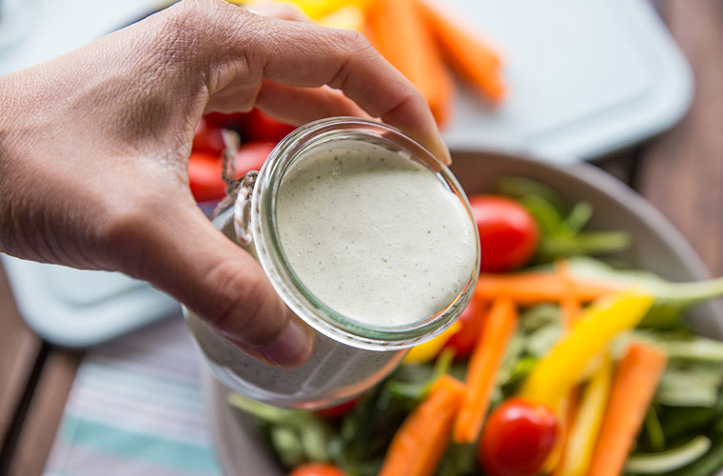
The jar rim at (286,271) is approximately 6.9 cm in width.
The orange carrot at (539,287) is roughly 1.3 cm across.
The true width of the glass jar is 8.6 cm.
